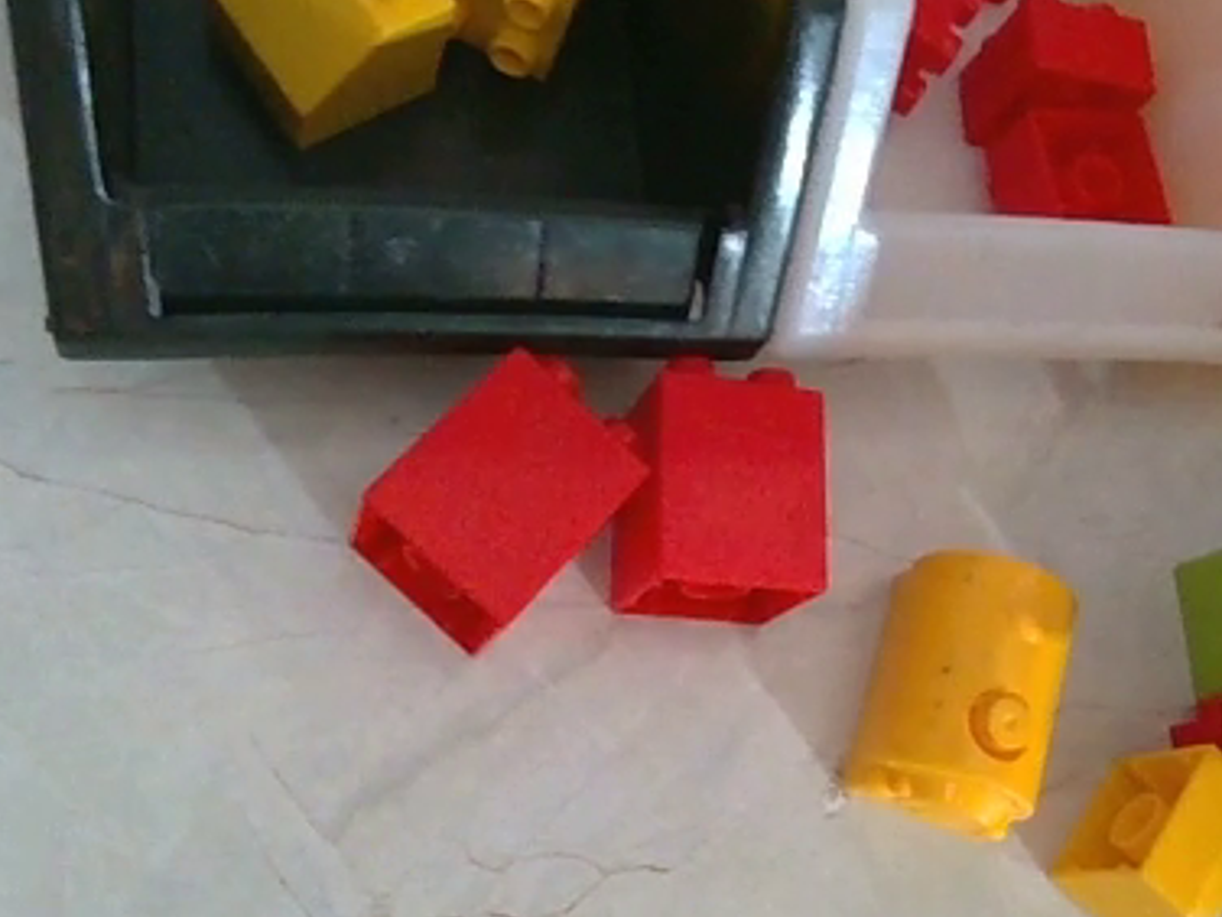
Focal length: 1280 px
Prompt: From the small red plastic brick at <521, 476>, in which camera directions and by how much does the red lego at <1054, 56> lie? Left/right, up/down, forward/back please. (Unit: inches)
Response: Right: 4.2 inches, up: 3.7 inches and forward: 2.6 inches.

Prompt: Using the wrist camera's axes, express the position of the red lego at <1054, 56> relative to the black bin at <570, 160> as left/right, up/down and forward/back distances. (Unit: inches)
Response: Right: 4.1 inches, up: 1.1 inches and forward: 0.5 inches.

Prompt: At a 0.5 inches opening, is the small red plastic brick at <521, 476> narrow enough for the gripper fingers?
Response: No.

